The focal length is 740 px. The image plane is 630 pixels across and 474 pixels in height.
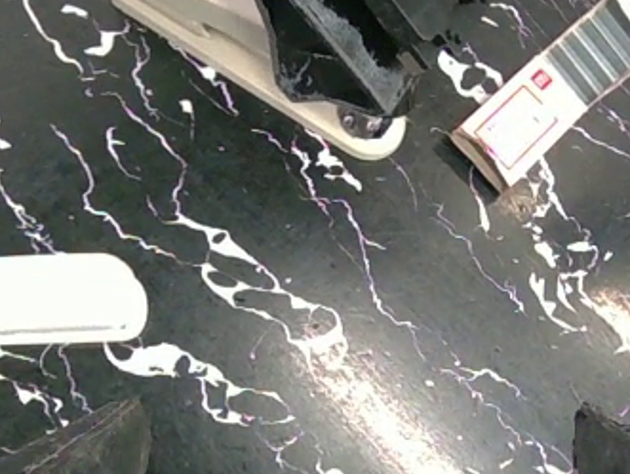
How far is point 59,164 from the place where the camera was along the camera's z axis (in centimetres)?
35.1

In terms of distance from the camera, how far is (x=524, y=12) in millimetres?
415

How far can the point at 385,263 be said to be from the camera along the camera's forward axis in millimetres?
364

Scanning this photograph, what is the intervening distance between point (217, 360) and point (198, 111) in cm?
12.0

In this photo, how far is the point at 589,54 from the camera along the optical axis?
41.2cm

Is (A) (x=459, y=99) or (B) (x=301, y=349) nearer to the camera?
(B) (x=301, y=349)

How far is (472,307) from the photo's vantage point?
0.365 meters

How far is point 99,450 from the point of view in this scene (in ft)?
0.411

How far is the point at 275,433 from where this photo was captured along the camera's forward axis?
33.4 centimetres

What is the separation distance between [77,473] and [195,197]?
0.816 feet

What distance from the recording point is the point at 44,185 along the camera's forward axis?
1.141 ft

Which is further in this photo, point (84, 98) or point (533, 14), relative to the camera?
point (533, 14)

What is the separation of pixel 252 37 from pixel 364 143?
0.074 metres

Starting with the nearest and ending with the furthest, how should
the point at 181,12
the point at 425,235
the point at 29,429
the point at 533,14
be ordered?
the point at 29,429
the point at 181,12
the point at 425,235
the point at 533,14

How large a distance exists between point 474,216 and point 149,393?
0.181 m

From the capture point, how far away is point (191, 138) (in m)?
0.365

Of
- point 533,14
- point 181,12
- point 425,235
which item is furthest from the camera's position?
point 533,14

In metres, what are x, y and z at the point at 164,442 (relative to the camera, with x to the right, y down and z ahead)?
(-0.067, 0.091, 0.325)

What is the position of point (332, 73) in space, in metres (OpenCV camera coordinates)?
(0.007, -0.062, 0.295)

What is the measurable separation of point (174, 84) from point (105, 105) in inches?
1.32

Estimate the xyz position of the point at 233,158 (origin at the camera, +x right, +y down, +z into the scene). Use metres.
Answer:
(-0.038, -0.036, 0.365)

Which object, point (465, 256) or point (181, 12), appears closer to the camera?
point (181, 12)
